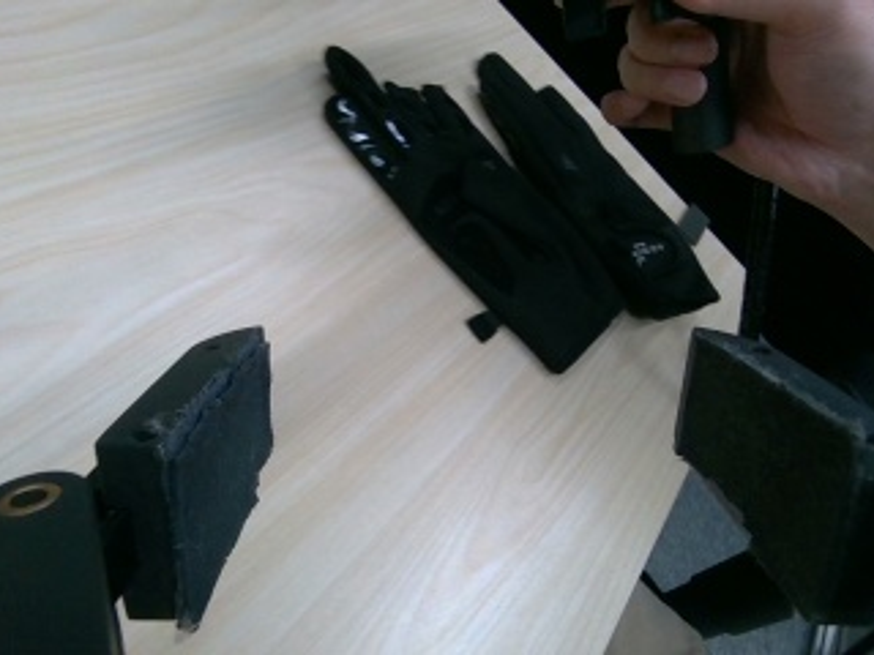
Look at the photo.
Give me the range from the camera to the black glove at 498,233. about 326 mm
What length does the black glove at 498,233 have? about 213 mm
